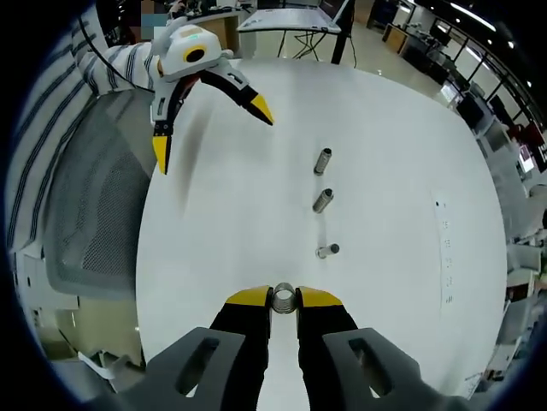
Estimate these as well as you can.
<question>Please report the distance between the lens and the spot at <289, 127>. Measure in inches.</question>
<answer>around 12.4 in</answer>
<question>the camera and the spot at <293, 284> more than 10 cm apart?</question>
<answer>yes</answer>
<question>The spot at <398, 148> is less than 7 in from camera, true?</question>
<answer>no</answer>
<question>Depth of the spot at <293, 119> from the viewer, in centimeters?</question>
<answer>around 32.4 cm</answer>
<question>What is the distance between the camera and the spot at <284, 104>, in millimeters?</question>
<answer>around 337 mm</answer>
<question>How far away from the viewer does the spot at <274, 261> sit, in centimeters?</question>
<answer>around 23.9 cm</answer>
